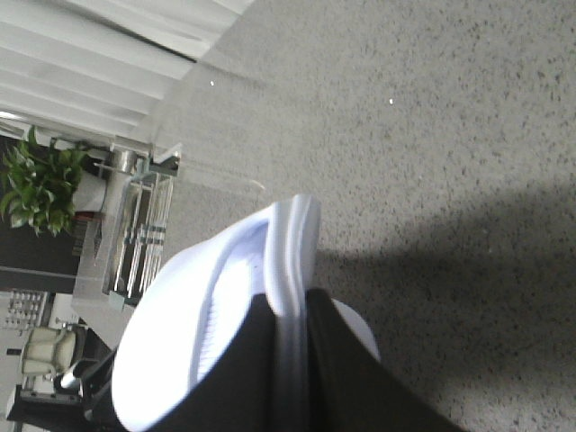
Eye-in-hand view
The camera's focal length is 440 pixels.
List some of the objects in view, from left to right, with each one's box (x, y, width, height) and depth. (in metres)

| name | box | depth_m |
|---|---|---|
| green potted plant | [0, 127, 87, 110] | 1.464 |
| white curtain | [0, 0, 251, 136] | 0.995 |

